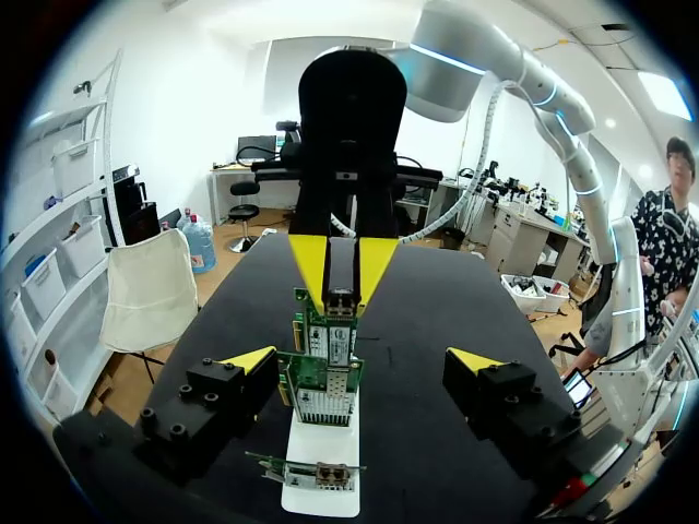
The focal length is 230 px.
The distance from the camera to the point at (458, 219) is 260 cm.
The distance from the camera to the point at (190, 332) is 31 cm.
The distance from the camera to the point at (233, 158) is 253 cm.
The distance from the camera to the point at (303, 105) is 12 cm.
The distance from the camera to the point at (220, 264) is 179 cm.
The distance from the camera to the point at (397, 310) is 43 cm.
